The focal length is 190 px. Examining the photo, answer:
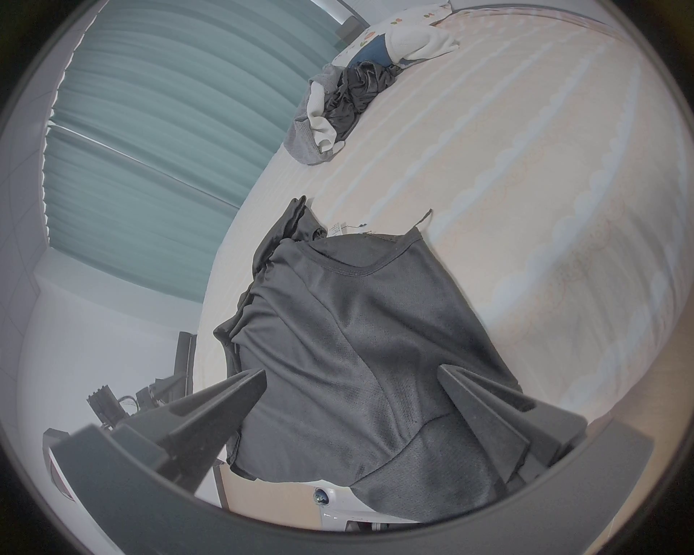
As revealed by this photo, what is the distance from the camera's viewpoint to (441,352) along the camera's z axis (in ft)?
0.353

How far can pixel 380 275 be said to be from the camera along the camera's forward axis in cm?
16.7

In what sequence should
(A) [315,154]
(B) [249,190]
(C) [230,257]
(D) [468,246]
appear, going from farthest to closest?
(B) [249,190]
(C) [230,257]
(A) [315,154]
(D) [468,246]

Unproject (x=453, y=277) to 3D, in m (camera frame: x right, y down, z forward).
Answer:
(0.079, 0.000, 0.126)

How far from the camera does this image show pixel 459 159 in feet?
0.479

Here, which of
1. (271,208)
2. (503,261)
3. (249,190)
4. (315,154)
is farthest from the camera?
(249,190)

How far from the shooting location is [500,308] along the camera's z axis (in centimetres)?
9.7

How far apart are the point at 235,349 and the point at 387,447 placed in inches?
15.04

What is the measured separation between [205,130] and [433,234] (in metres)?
1.766

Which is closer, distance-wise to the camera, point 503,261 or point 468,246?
point 503,261

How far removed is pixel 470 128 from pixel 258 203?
78.2cm

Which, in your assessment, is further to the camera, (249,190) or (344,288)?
(249,190)

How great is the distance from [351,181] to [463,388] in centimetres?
27.6

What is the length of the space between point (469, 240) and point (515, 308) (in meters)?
0.059

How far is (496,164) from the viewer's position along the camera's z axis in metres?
0.118

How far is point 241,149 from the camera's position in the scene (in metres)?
1.188

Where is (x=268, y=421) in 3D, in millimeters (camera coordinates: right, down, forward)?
(-112, 206, 219)

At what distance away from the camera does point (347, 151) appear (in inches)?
12.12

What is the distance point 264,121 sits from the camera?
1084 millimetres

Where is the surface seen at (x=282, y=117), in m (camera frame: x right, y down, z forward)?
(-0.481, -1.209, 1.105)

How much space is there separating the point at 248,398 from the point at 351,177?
290mm

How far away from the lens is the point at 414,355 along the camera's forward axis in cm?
11.8

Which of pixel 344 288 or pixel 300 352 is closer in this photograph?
pixel 344 288
